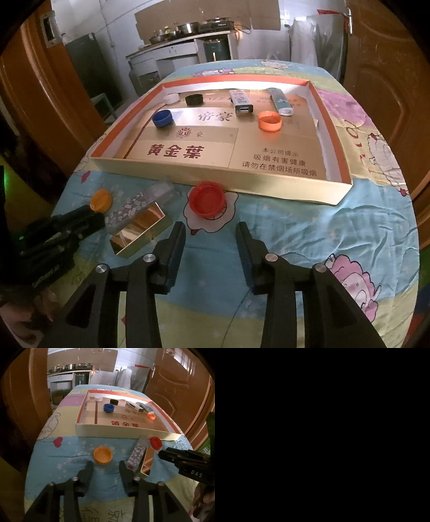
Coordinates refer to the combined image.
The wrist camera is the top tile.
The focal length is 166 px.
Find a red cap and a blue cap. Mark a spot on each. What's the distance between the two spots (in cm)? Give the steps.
Red cap: pixel (207, 198), depth ≈ 14.4 cm
Blue cap: pixel (163, 118), depth ≈ 22.4 cm
Gap in the image plane ≈ 12.9 cm
Depth gap = 22.4 − 14.4 = 8.0 cm
Total distance = √(gap in the image plane² + depth gap²) = √(12.9² + 8.0²) = 15.2 cm
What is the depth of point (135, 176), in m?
0.184
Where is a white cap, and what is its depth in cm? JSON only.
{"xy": [171, 98], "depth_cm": 27.1}
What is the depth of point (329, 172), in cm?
13.8
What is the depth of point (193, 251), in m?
0.124
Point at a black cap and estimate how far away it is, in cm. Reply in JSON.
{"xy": [194, 99], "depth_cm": 24.5}
